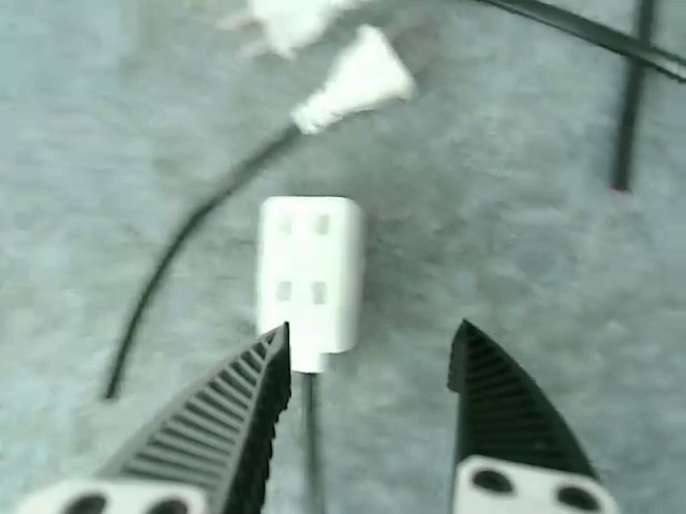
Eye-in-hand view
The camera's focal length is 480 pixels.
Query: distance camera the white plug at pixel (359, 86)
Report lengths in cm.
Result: 16.2 cm
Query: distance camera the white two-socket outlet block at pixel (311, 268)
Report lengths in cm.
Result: 15.2 cm
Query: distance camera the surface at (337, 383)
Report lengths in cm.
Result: 16.7 cm
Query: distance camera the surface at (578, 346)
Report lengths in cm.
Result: 14.8 cm
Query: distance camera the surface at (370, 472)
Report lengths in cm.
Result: 16.1 cm
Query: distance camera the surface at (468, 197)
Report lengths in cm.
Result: 16.0 cm
